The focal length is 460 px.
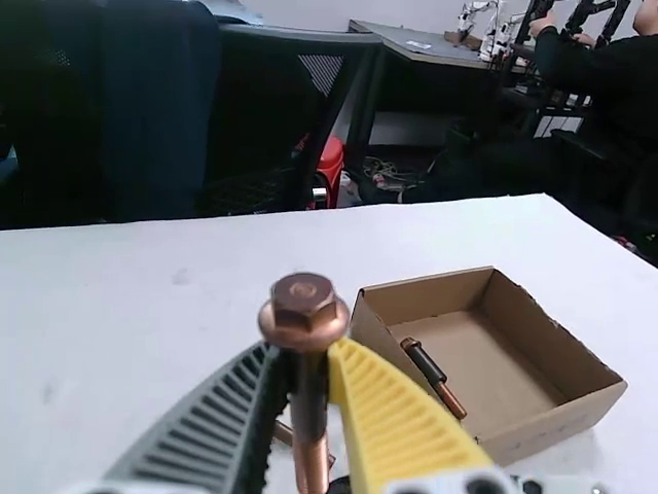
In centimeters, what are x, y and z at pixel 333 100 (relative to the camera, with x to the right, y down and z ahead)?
(0.5, -27.9, 86.7)

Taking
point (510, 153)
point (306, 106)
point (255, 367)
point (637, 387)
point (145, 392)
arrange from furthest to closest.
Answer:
point (510, 153) → point (306, 106) → point (637, 387) → point (145, 392) → point (255, 367)

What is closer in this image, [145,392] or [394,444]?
[394,444]

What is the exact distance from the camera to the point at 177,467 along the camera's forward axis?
8.2 centimetres

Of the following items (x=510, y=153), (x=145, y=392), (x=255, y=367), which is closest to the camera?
(x=255, y=367)

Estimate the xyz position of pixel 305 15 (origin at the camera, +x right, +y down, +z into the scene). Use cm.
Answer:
(-12.0, -112.0, 223.2)

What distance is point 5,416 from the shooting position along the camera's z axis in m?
0.348

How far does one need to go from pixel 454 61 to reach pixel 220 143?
1.520 metres

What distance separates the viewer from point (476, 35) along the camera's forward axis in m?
2.359

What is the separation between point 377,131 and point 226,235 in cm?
213.3

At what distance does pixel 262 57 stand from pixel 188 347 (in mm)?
464

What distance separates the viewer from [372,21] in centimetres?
235.0

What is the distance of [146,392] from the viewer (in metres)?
0.377

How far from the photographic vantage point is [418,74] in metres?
2.352

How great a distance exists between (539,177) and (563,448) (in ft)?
4.225

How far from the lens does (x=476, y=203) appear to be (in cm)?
78.1

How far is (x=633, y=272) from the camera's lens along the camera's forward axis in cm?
70.0

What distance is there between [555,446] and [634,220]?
1.281m

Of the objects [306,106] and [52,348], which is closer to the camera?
[52,348]

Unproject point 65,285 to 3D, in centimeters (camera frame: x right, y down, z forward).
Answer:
(-27.1, 3.6, 47.5)

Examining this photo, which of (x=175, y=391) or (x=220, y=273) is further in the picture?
(x=220, y=273)

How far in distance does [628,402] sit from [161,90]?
0.642m

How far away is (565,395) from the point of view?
0.462 meters
